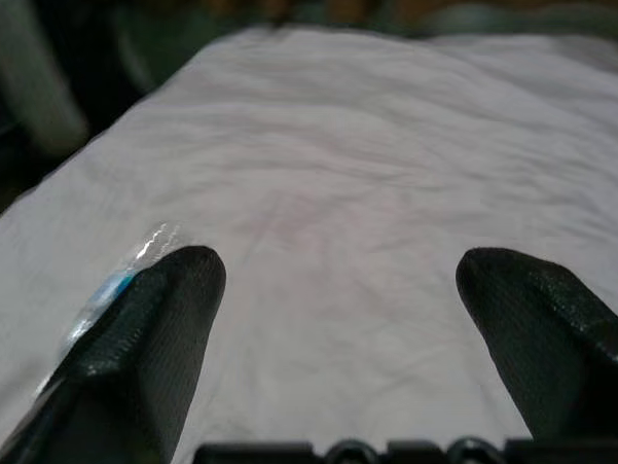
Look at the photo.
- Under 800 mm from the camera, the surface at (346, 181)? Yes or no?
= Yes
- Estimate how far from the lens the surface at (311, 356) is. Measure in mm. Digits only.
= 357
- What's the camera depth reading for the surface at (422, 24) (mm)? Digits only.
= 871
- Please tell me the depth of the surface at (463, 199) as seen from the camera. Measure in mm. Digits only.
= 489
